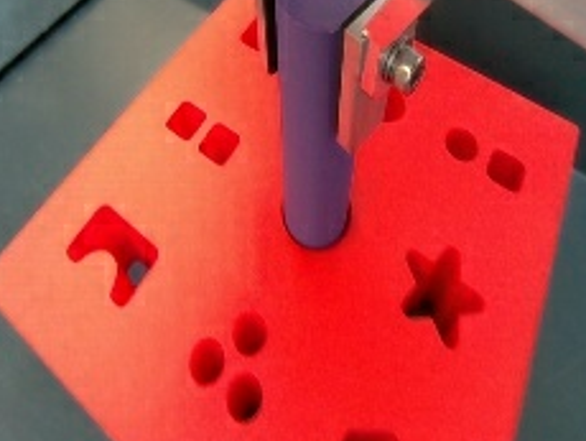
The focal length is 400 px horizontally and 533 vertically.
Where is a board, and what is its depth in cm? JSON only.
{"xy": [136, 360], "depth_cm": 17.0}
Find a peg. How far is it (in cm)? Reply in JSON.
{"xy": [314, 105], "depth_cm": 13.7}
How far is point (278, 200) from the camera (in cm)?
20.5
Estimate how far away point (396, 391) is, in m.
0.165
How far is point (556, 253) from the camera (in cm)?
24.6
